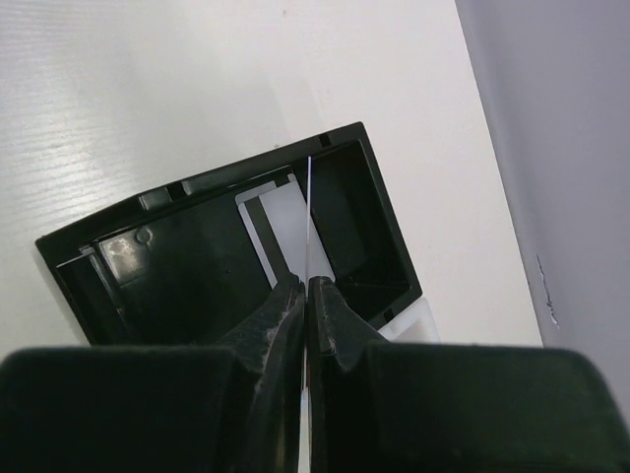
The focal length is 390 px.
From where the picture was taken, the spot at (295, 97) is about 30.4 cm away.
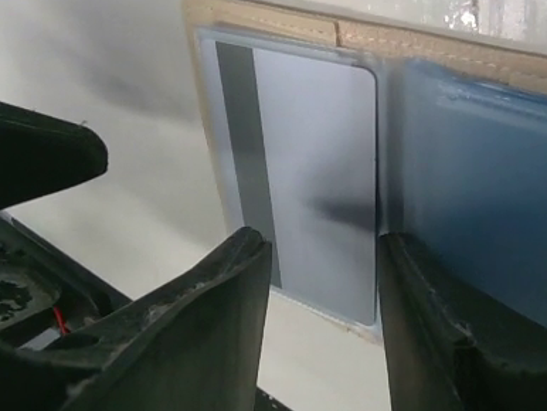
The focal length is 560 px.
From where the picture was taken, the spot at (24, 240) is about 43.7 cm away.
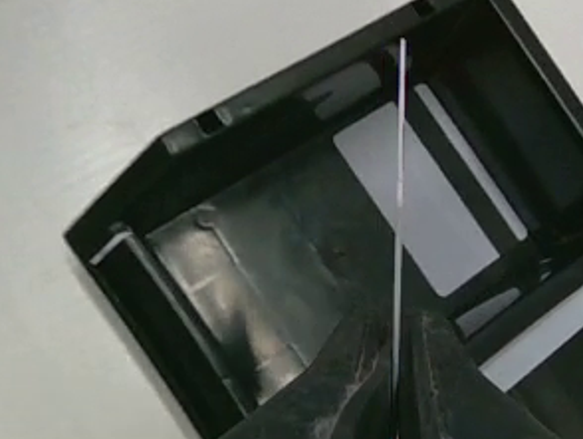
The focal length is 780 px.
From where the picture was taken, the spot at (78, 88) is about 33.3 cm away.
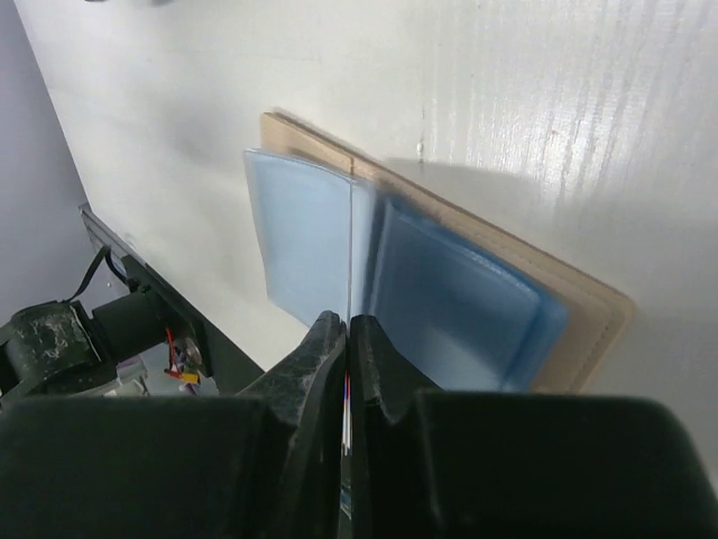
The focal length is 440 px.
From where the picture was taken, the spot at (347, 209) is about 16.7 cm away.
